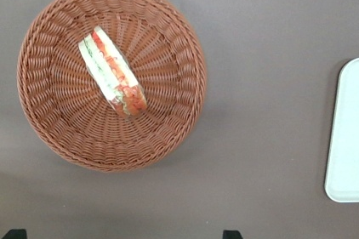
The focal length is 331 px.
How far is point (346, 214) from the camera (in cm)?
63.0
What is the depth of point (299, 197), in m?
0.62
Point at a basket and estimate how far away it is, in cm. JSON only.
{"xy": [52, 126], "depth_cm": 55.1}
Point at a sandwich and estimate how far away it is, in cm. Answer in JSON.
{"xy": [112, 72], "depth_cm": 46.2}
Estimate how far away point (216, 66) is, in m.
0.56
